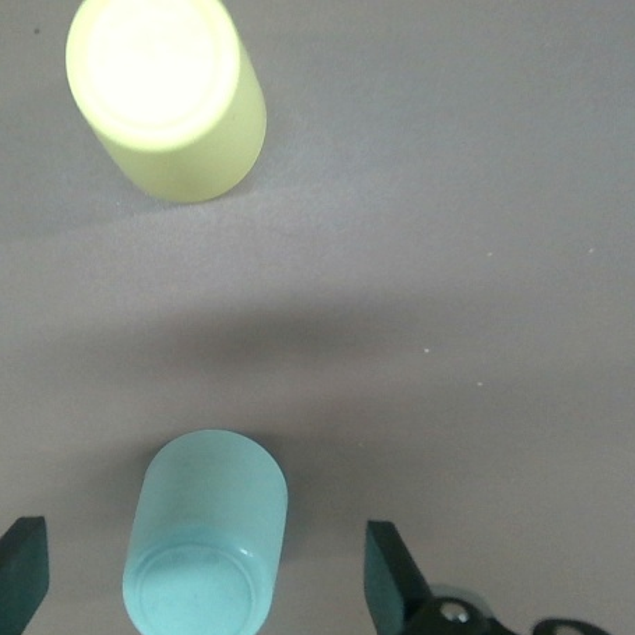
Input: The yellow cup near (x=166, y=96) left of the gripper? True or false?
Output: True.
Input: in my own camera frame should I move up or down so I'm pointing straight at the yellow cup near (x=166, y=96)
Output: Up.
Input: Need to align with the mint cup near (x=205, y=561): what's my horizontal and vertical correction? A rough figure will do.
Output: 0cm to the left, then 2cm down.
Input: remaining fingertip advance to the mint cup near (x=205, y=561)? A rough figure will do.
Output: 2cm.
